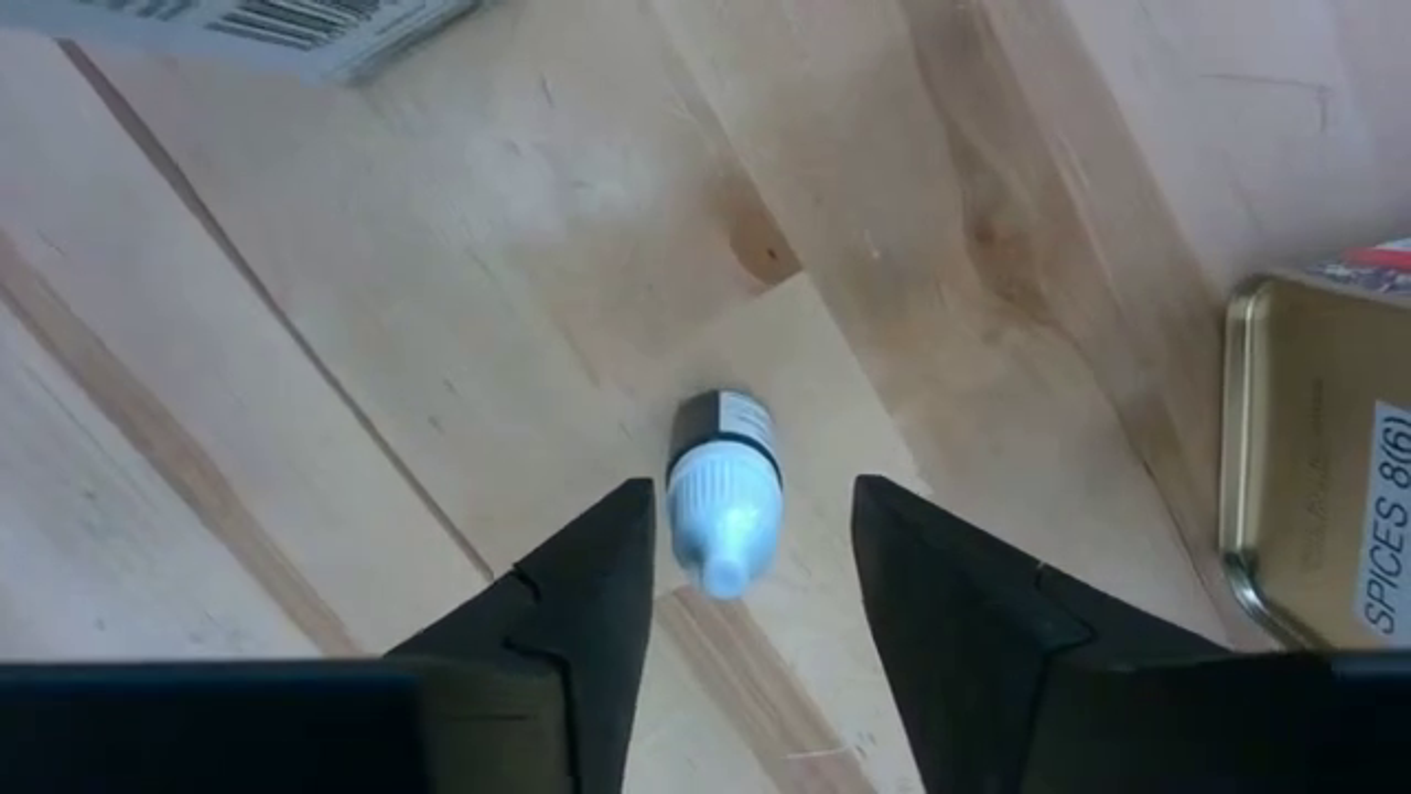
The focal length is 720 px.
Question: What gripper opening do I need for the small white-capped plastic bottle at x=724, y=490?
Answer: 17 mm.

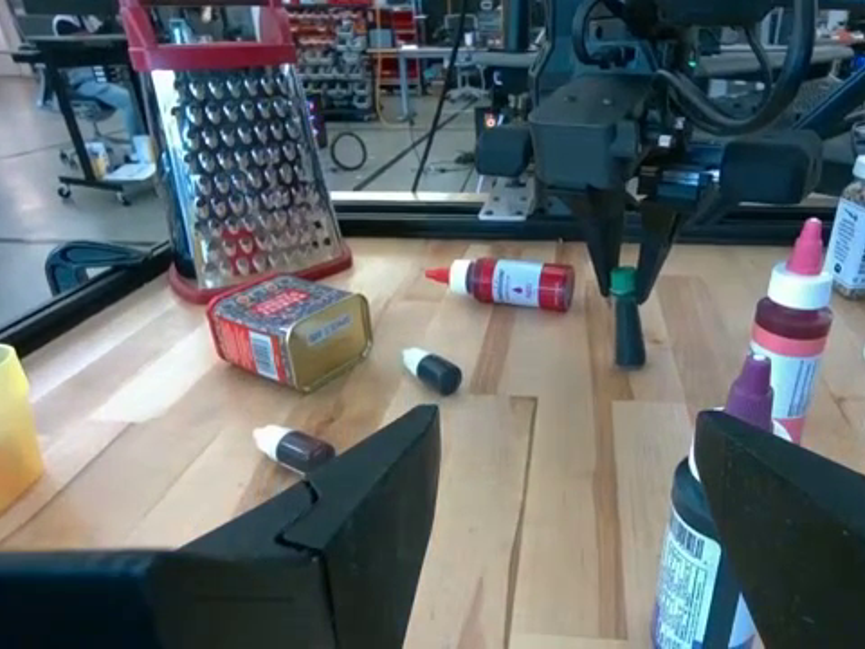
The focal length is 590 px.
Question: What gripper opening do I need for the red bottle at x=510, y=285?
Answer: 35 mm.

